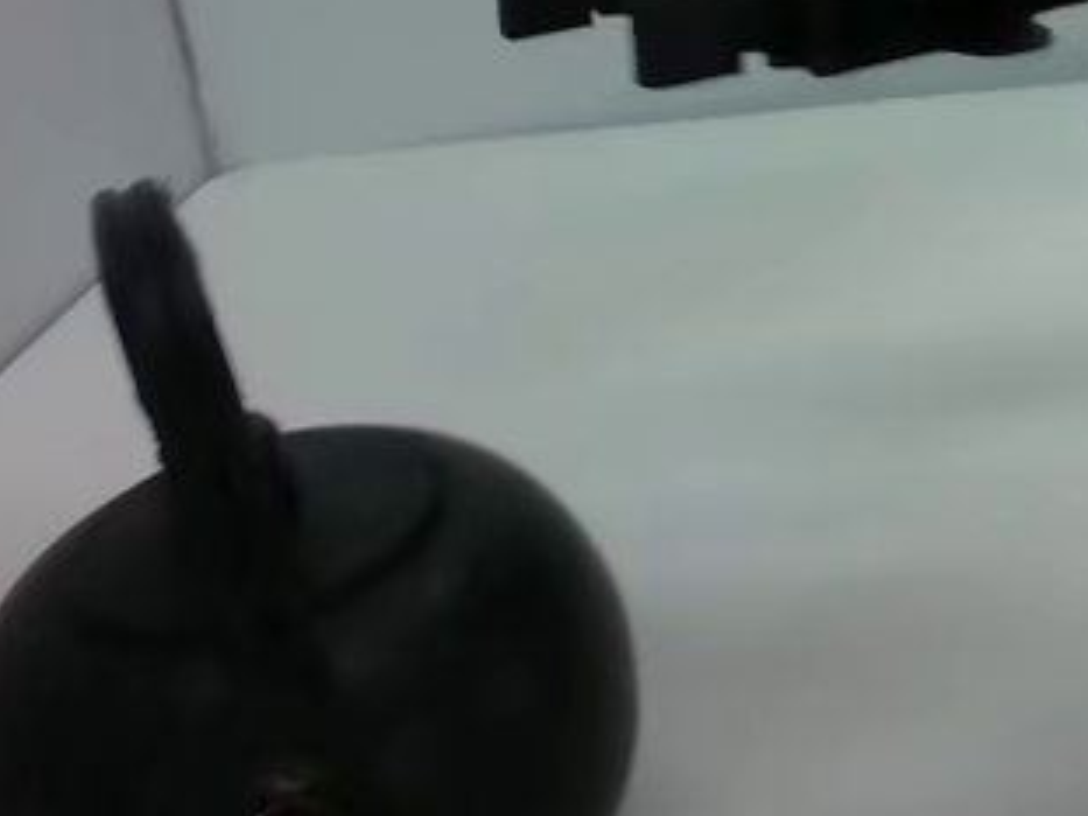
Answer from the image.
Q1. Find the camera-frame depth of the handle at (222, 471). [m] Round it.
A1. About 0.39 m

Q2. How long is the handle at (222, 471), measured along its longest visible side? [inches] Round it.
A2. About 3 in

